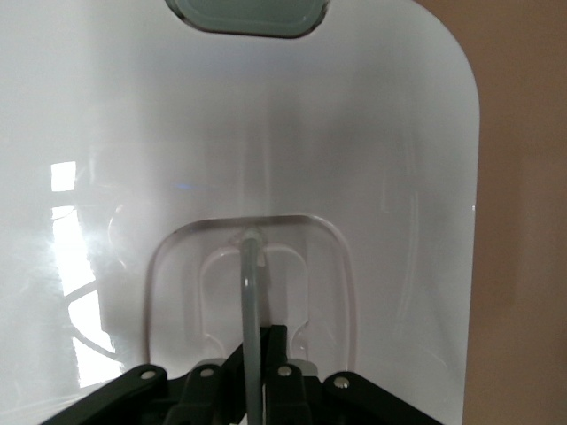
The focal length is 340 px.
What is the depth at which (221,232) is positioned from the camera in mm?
191

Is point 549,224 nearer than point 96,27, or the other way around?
point 96,27

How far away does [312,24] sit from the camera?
184mm

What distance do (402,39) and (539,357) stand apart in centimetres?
40.7

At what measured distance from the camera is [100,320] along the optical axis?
176 millimetres

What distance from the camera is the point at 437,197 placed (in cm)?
22.5

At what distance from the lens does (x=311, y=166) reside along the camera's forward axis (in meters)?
0.200

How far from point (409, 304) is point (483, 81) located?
25.4cm

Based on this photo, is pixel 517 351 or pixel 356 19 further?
pixel 517 351

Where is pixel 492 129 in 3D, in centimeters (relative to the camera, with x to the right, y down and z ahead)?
(21.2, -8.9, 35.1)

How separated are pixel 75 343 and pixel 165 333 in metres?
0.043

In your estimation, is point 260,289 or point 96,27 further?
point 260,289

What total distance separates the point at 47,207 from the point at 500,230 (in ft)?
1.320

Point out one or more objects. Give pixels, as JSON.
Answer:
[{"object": "clear handle", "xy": [250, 293]}]

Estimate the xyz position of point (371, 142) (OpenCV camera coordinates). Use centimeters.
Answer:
(5.1, -4.5, 20.6)

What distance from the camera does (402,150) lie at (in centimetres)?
21.3

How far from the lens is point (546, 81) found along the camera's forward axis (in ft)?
1.181

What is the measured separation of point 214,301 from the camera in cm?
19.2
